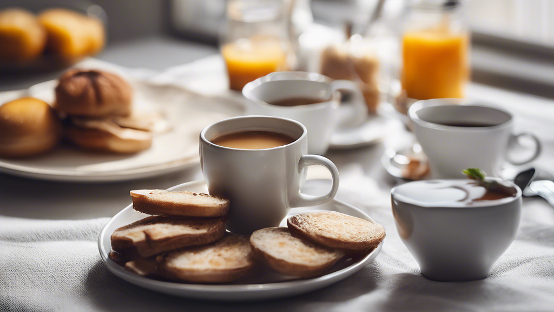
What would the white saucer seen at (249, 284) measure tip to tip (cm)? Digits only. -> 18.4
Guess the length of the round bread bun seen at (337, 230). (in cm) Digits only. -> 7.0
how long is the pile of toast seen at (229, 254)
(in cm) Digits only. -> 18.4
What's the end-to-end length of the toasted bread slice seen at (165, 234) (cm)? Digits only. -> 7.9
